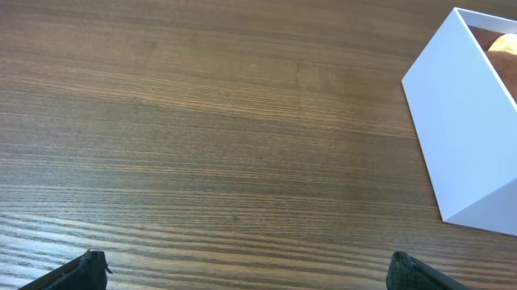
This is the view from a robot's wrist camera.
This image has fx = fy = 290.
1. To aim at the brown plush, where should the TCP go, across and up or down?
For a straight-on approach to the brown plush, shift the end effector 0.230 meters right and 0.046 meters up.
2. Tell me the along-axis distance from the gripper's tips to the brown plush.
Depth-wise, along the approach, the brown plush lies in front of the fingers by 0.199 meters.
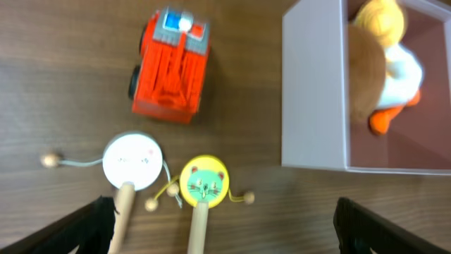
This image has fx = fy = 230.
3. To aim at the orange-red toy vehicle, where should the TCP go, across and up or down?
For a straight-on approach to the orange-red toy vehicle, shift the end effector 0.041 meters left and 0.030 meters up.
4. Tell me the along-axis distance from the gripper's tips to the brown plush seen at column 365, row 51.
Depth-wise, along the approach, the brown plush lies in front of the fingers by 0.153 meters.
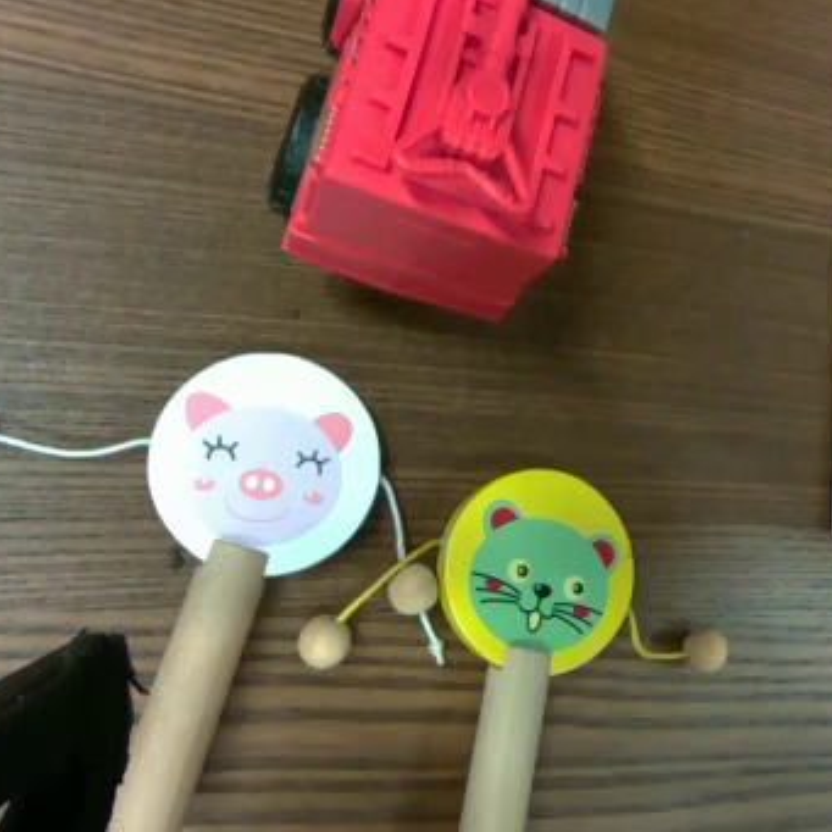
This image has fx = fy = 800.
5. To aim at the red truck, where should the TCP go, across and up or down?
For a straight-on approach to the red truck, shift the end effector 0.013 meters left and 0.052 meters up.
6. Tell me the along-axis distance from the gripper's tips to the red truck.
Depth-wise, along the approach, the red truck lies in front of the fingers by 0.068 meters.
